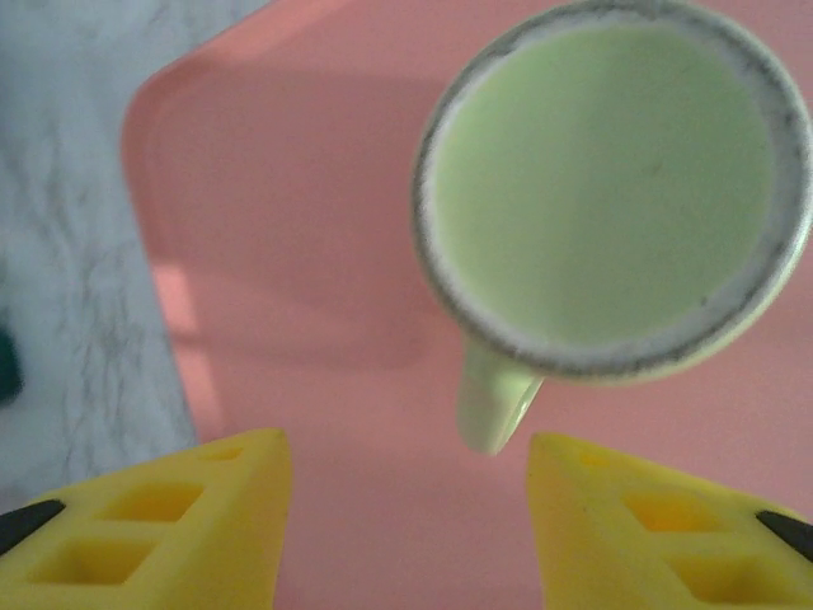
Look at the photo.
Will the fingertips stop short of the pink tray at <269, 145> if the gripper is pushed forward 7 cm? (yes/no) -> yes
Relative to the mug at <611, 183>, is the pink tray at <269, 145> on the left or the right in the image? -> left
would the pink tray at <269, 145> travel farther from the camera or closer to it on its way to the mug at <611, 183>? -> closer
